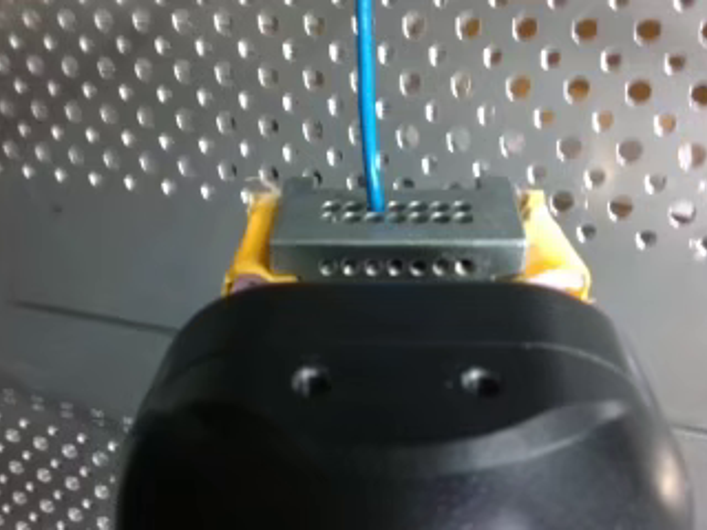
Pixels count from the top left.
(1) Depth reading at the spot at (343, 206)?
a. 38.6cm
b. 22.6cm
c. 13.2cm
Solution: c. 13.2cm
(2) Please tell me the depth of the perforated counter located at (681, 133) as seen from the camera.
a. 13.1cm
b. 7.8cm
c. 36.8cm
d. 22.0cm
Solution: d. 22.0cm
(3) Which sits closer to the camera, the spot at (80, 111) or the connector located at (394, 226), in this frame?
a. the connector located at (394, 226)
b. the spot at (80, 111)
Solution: a. the connector located at (394, 226)
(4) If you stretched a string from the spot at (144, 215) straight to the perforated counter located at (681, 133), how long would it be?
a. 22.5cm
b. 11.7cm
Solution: a. 22.5cm
